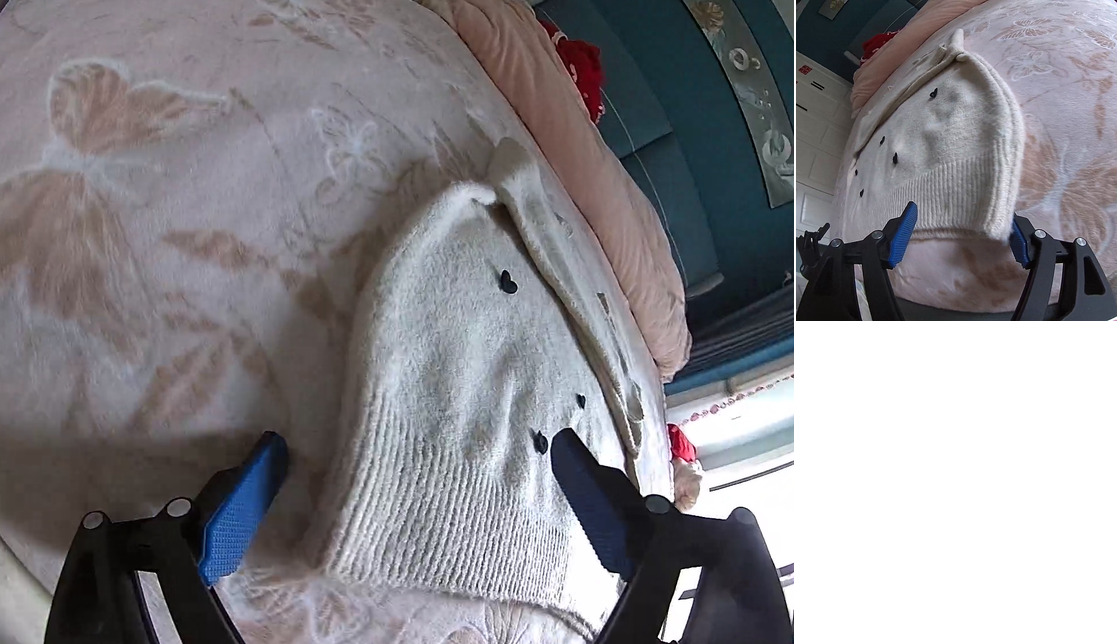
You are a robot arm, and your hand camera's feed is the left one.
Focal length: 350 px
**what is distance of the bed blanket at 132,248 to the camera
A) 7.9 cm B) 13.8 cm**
A

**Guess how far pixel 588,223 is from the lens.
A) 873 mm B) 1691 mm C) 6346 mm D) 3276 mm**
A

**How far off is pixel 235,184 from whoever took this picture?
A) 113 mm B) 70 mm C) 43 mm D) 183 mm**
A

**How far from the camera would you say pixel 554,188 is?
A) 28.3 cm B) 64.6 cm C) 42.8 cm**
B

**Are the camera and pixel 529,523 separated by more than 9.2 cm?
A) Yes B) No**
A

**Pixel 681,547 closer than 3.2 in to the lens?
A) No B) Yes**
B

